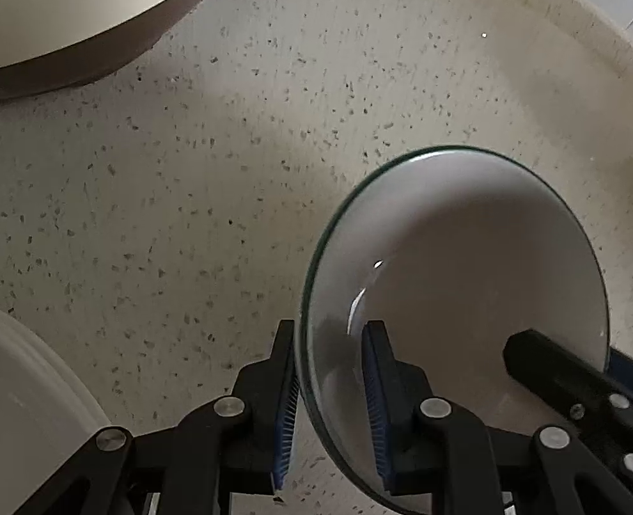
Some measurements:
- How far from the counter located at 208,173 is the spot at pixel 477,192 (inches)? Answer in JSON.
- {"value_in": 3.9}
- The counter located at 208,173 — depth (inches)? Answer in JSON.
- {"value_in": 5.6}
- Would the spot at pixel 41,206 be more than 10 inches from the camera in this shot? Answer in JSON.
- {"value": false}
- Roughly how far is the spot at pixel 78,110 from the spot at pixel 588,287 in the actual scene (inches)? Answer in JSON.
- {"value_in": 8.5}
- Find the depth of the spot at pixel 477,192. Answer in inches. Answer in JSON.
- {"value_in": 5.3}
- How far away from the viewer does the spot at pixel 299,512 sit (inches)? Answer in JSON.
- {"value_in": 4.6}
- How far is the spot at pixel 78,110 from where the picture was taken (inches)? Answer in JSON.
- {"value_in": 5.3}
